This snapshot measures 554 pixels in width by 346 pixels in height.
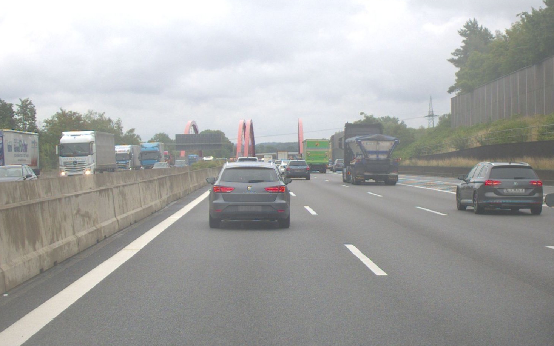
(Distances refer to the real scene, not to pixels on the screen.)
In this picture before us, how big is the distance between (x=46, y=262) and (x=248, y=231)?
9.91 metres

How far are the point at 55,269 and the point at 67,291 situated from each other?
232 centimetres

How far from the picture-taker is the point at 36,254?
15.9 metres

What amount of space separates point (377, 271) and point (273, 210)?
7770 mm

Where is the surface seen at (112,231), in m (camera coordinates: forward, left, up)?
(23.25, 2.95, -1.04)

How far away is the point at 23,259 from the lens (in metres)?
15.0

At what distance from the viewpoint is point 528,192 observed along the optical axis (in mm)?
33250

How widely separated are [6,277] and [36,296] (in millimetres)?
382

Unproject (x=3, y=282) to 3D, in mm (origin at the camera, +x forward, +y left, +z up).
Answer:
(13604, 2875, -1150)

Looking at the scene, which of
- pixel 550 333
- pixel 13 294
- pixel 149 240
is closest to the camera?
pixel 550 333

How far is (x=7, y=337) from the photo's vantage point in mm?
10751

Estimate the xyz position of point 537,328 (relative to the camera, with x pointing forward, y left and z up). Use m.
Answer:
(11.91, -2.40, -1.42)

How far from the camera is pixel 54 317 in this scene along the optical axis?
1215cm

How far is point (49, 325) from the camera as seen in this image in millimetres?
11670

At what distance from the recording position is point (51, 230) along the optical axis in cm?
1714

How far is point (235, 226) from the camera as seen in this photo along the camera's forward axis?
28185 millimetres

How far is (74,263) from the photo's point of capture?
18.3 metres

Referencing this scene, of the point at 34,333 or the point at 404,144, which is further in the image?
the point at 404,144

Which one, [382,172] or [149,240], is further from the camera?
[382,172]

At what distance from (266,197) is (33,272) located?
10.4 m

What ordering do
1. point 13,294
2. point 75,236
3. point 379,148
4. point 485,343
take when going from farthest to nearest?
point 379,148 → point 75,236 → point 13,294 → point 485,343

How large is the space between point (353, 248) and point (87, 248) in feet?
15.3

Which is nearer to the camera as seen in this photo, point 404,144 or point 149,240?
point 149,240
